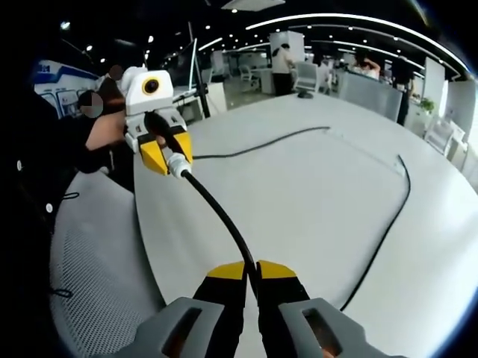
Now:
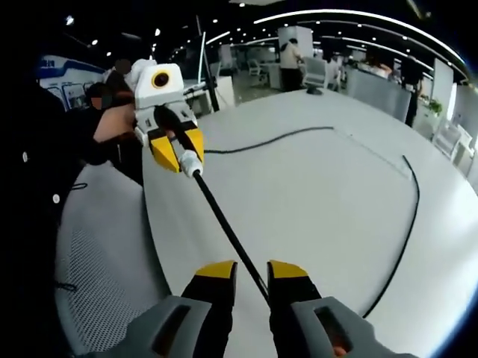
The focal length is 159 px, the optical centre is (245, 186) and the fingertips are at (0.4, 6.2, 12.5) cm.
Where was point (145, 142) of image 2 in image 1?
[135, 147]
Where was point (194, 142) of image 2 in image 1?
[182, 145]
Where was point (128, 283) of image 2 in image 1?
[120, 288]
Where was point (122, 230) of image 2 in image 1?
[113, 237]
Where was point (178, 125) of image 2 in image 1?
[167, 130]
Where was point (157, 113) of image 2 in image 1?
[147, 119]
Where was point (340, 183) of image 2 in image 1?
[333, 184]
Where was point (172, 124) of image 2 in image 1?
[161, 130]
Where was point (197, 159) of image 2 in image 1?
[185, 160]
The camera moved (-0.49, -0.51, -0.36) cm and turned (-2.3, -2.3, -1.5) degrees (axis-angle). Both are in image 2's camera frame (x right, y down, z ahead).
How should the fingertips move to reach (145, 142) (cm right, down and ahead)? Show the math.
Match in image 1: (135, 147)
Lens distortion: too large to triangulate
Depth ≈ 15.7 cm
Right of the camera ≈ -12.0 cm
Down from the camera ≈ -5.3 cm
From the fingertips = (right, down, depth) - fingertips = (-12.0, -5.3, 15.7) - (0.4, 6.2, 12.5) = (-12.4, -11.5, 3.2) cm
If I closed now, would that point be between the fingertips? no
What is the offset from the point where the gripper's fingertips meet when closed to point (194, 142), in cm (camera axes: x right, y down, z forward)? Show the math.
Match in image 1: (182, 145)
Lens distortion: small
Without the rotation = (182, 145) rotated by (2.3, 2.3, 1.5) degrees = (190, 137)
Disparity in y = 137 - 142 = -5 px, too small to triangulate
Depth ≈ 16.7 cm
Right of the camera ≈ -5.7 cm
Down from the camera ≈ -4.9 cm
From the fingertips = (right, down, depth) - fingertips = (-5.7, -4.9, 16.7) - (0.4, 6.2, 12.5) = (-6.1, -11.1, 4.2) cm
If I closed now, would that point be between the fingertips? no
